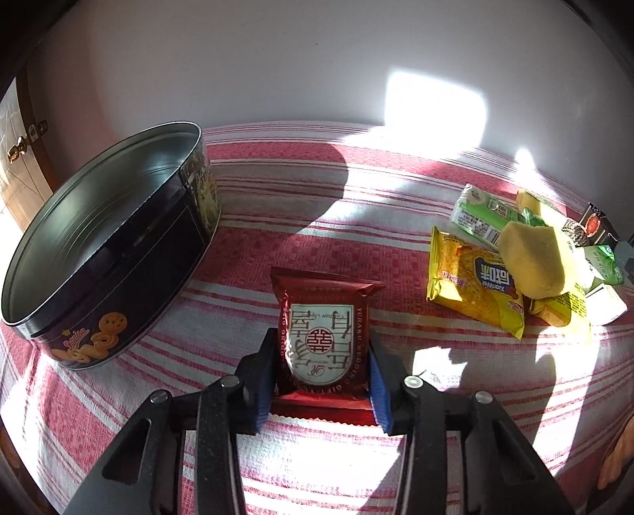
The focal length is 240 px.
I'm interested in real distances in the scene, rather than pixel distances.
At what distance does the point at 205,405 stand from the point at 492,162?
0.438 meters

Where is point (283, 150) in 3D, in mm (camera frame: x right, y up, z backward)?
(-44, 150, -270)

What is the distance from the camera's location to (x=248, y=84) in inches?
11.99

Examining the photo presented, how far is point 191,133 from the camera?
0.187 meters

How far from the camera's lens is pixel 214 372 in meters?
0.116

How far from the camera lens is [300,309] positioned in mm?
106

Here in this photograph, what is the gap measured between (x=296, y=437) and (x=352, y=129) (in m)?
0.374

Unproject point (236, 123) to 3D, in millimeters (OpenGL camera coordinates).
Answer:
(-151, 275, -367)

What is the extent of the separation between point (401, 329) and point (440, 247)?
2.36 inches

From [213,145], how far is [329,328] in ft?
1.092

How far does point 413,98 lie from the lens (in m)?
0.291

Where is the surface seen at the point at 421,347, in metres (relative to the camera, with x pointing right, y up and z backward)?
(0.057, -0.042, -0.124)

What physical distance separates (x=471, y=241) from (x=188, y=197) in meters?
0.214

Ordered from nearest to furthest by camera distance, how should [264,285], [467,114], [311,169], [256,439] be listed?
[256,439], [264,285], [311,169], [467,114]

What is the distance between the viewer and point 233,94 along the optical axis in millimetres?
319

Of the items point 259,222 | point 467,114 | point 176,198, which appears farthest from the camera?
point 467,114

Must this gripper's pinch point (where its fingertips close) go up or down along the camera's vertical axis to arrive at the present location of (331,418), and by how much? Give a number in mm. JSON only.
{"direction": "down", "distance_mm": 35}

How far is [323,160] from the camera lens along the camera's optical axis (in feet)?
0.823

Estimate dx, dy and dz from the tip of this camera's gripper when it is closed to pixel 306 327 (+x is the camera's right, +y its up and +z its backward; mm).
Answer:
(-5, 12, 29)

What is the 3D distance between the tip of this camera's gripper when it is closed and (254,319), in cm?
3.9

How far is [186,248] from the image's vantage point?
0.142 meters

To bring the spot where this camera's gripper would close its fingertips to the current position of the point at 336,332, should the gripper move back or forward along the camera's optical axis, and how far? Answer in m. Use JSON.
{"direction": "back", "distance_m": 0.030}

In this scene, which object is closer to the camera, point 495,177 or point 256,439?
point 256,439

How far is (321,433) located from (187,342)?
0.299 feet

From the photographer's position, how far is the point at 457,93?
0.260m

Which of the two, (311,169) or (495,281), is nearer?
(495,281)

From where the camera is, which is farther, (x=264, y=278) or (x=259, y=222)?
(x=259, y=222)
